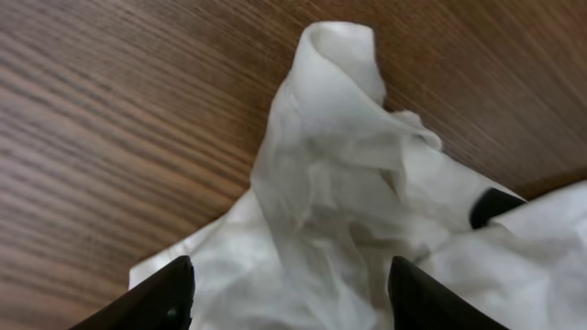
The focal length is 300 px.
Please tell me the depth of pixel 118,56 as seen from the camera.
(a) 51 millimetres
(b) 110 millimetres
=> b
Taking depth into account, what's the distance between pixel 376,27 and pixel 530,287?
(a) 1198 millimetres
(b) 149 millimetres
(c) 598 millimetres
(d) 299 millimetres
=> b
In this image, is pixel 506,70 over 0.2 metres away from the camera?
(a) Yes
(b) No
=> b
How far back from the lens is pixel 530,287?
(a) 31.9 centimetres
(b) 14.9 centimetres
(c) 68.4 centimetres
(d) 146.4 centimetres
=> b
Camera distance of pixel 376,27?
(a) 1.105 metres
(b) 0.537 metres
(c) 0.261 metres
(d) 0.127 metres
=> d
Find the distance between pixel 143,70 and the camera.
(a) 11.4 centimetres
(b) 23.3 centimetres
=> a
